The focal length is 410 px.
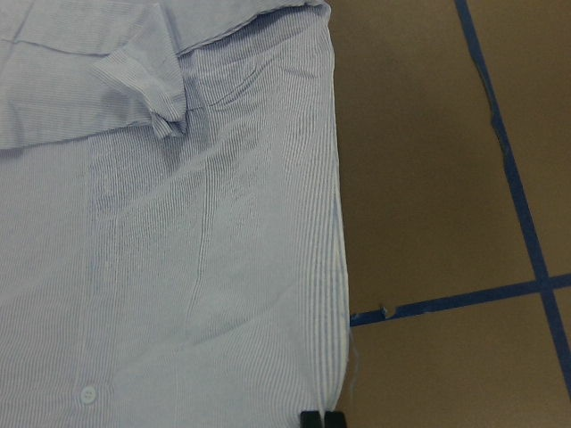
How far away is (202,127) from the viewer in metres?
0.36

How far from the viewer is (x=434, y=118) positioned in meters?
0.37

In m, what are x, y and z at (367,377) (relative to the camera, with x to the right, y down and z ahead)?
(0.068, 0.140, 0.350)

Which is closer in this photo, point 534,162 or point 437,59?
point 534,162

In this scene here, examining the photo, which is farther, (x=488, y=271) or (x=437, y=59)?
(x=437, y=59)

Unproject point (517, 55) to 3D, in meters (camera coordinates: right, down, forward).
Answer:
(0.199, -0.136, 0.356)

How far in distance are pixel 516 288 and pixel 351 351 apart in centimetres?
14.5

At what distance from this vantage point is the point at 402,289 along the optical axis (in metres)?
0.35

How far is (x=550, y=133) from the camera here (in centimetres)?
34.3

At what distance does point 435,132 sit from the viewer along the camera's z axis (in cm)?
36.4

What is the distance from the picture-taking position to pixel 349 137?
1.245 ft

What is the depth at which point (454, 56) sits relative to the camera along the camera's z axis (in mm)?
368

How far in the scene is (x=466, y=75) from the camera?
36.4 cm

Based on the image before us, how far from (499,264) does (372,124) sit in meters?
0.16

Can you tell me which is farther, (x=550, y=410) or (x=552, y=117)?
(x=552, y=117)

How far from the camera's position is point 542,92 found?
13.68 inches

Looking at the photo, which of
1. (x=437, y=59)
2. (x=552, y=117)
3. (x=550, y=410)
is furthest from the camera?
(x=437, y=59)

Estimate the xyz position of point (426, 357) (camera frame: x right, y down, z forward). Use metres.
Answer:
(0.115, 0.120, 0.342)

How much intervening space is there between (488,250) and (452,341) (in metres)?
0.08

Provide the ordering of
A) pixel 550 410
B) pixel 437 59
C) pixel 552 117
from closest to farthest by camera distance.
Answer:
pixel 550 410, pixel 552 117, pixel 437 59

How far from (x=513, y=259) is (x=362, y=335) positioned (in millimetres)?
139

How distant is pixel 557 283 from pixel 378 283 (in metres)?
0.14

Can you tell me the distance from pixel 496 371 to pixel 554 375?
4.2 cm
